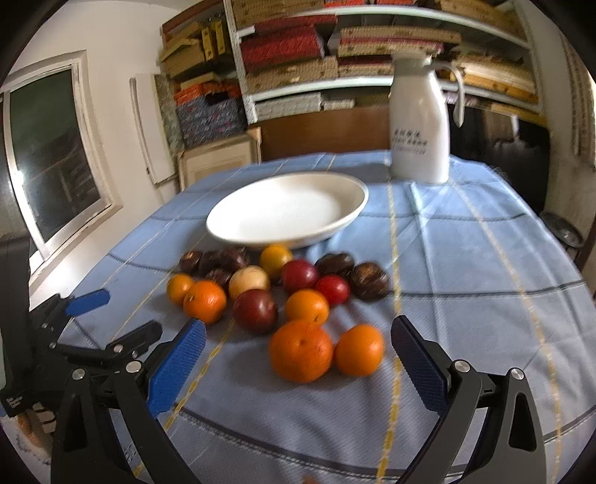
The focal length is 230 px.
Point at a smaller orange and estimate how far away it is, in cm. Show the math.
Position in the image: (309, 305)
Endpoints: (286, 303), (329, 308)
Size in the image = sqrt((329 - 286)^2 + (308 - 303)^2) = 43 px
Physical size: about 3.6 cm
Distance from the camera = focal length * physical size / size in the image = 230 * 3.6 / 43 = 19.3 cm
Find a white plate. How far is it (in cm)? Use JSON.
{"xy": [297, 209], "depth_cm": 38.2}
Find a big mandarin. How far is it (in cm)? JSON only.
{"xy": [301, 348], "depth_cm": 14.1}
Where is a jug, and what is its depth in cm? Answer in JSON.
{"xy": [419, 121], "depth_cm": 35.2}
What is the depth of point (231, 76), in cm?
138.8
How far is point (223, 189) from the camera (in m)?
0.591
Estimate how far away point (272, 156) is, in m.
1.263
